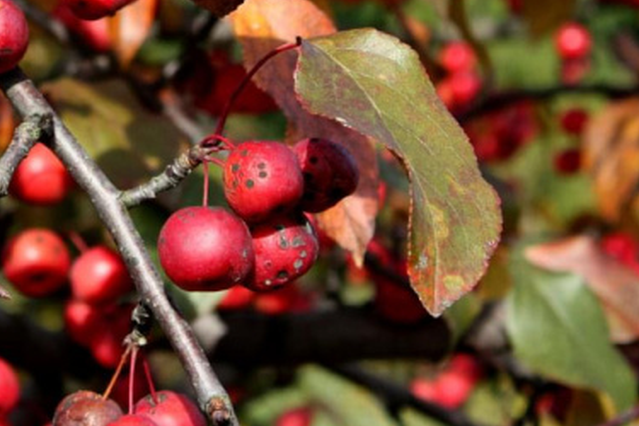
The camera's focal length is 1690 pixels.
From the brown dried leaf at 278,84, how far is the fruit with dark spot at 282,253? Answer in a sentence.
From the brown dried leaf at 278,84 to the fruit with dark spot at 282,253 it is 4.5 cm.
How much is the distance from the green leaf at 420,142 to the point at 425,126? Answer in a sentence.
The distance separating the green leaf at 420,142 and the point at 425,126 is roughly 0.4 cm.
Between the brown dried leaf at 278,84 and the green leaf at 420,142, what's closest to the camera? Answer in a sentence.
In the comparison between the brown dried leaf at 278,84 and the green leaf at 420,142, the closer to the camera is the green leaf.
